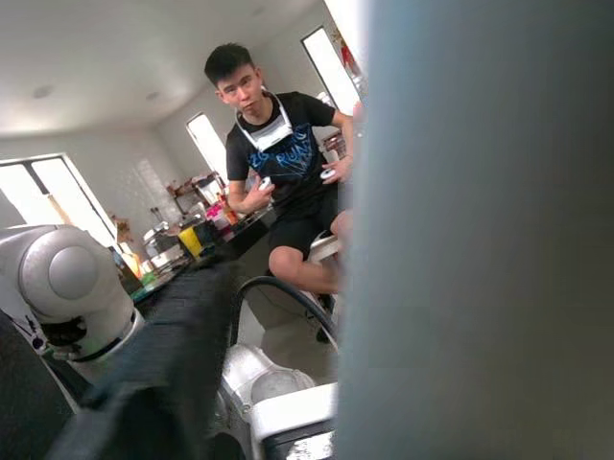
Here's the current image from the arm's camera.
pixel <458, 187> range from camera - 5.1 cm
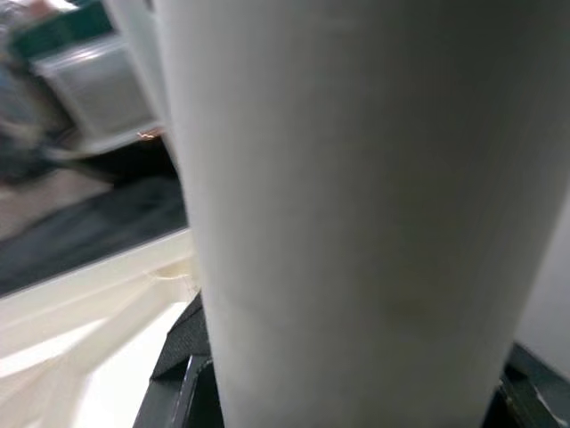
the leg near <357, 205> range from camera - 4.6 cm
